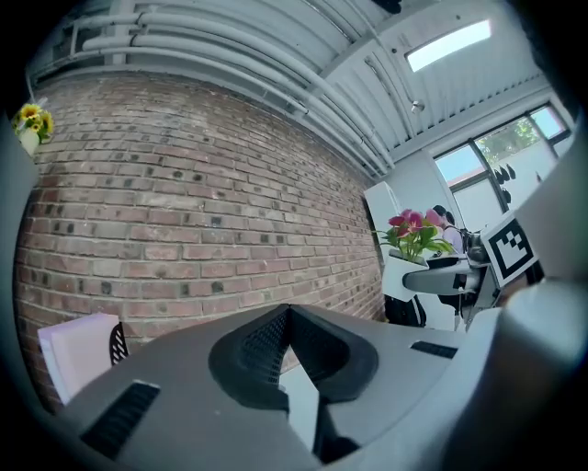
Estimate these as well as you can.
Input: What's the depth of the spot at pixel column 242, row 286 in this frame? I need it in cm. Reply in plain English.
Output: The spot at pixel column 242, row 286 is at a depth of 46.8 centimetres.
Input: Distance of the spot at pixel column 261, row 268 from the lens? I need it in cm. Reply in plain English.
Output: Looking through the camera, the spot at pixel column 261, row 268 is about 53.7 centimetres away.
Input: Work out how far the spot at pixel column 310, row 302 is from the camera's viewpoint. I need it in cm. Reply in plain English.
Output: From where the picture was taken, the spot at pixel column 310, row 302 is about 63.5 centimetres away.
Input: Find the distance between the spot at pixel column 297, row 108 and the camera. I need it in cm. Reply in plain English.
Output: In this image, the depth of the spot at pixel column 297, row 108 is roughly 100.1 centimetres.
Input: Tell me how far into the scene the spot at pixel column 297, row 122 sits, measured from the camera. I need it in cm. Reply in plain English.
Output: In camera coordinates, the spot at pixel column 297, row 122 has a depth of 116.4 centimetres.
